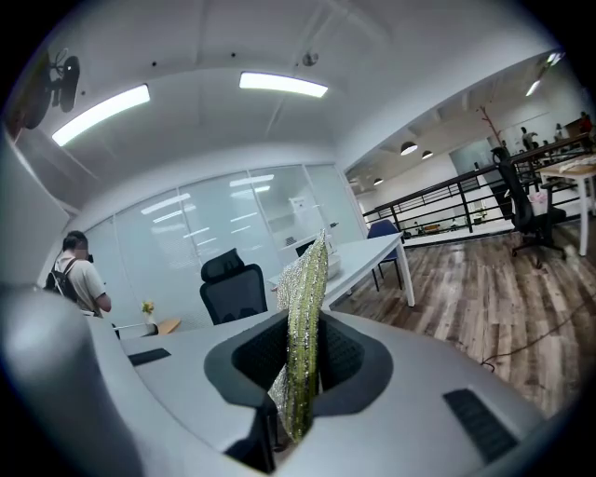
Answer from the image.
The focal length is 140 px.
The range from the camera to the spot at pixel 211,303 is 0.85 metres.
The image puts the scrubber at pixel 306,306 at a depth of 0.09 metres.
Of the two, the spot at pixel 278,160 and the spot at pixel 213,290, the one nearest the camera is the spot at pixel 213,290.
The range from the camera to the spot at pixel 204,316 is 1.46 metres.
